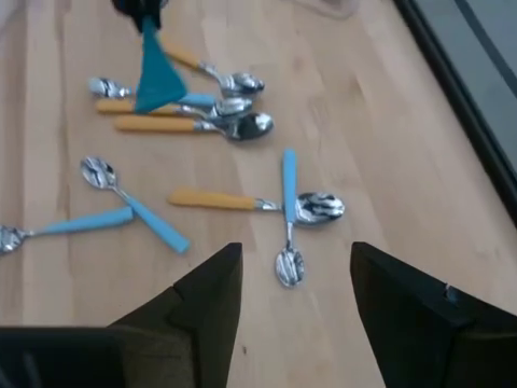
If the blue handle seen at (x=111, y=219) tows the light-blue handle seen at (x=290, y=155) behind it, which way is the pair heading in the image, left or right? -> Left
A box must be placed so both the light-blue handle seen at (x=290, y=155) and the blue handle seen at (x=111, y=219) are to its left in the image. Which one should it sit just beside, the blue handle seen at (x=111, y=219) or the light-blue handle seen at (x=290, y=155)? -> The light-blue handle
